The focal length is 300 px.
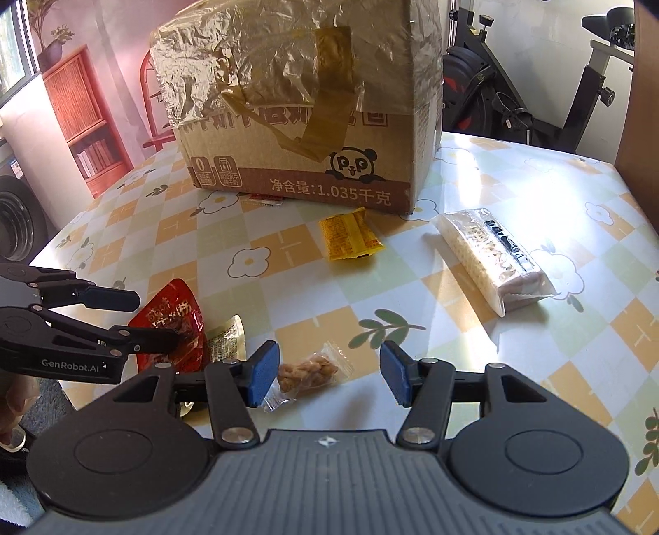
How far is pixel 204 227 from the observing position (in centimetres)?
31.5

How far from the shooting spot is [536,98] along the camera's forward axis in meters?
0.908

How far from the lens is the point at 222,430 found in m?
0.057

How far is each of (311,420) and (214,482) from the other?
0.125 meters

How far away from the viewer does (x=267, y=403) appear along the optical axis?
0.550 feet

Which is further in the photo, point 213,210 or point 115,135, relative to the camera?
point 115,135

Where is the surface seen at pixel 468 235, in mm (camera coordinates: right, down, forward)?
(107, -27, 214)

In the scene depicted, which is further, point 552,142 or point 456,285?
point 552,142

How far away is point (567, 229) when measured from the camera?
0.753ft

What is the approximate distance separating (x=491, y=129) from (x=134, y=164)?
128.6 centimetres

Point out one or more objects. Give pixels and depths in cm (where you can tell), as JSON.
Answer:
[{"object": "gold packet", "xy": [227, 342], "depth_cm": 19.3}, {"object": "red packet", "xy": [173, 324], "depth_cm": 20.1}, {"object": "exercise bike", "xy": [576, 103]}]

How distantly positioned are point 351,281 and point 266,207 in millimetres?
145

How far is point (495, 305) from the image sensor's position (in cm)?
17.8

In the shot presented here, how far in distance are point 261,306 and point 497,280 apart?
0.167 meters

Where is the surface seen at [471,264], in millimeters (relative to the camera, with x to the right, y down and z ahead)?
(104, -5, 204)

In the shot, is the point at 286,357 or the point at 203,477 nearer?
the point at 203,477

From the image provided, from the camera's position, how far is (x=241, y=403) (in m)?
0.068

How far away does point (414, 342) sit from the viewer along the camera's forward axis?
0.600 feet
